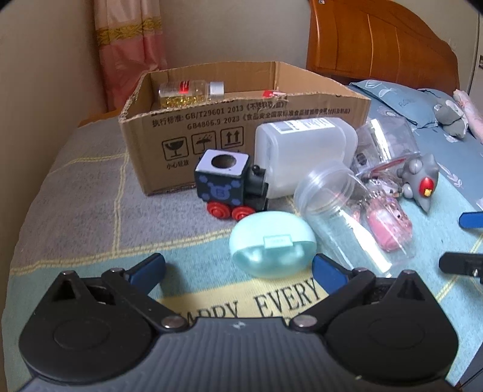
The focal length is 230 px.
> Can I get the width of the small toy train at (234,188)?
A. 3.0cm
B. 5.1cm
B
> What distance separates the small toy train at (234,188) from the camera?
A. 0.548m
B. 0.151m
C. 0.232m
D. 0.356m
B
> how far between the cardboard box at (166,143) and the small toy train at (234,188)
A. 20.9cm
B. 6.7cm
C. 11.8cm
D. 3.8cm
B
